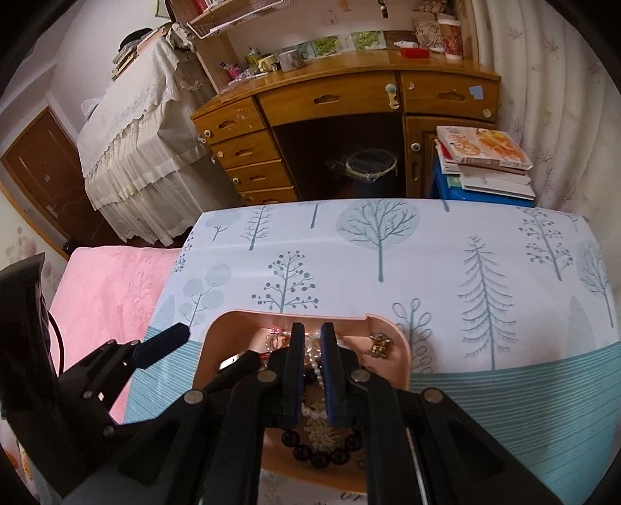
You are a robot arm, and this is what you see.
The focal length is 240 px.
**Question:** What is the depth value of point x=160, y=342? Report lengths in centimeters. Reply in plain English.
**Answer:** Seen from the camera, point x=160, y=342 lies at a depth of 14.6cm.

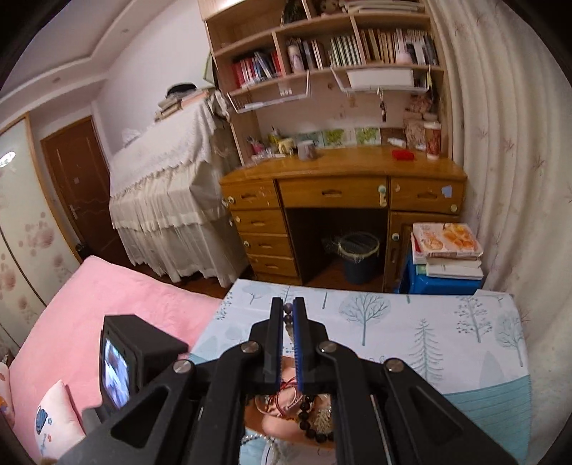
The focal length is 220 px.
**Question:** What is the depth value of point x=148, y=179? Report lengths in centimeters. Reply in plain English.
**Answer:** Seen from the camera, point x=148, y=179 lies at a depth of 128.9cm.

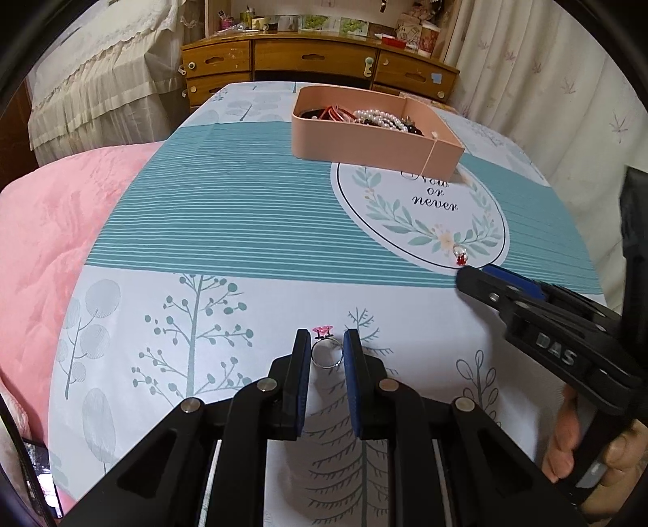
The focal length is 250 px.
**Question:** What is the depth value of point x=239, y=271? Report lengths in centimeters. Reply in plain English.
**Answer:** Seen from the camera, point x=239, y=271 lies at a depth of 16.0cm.

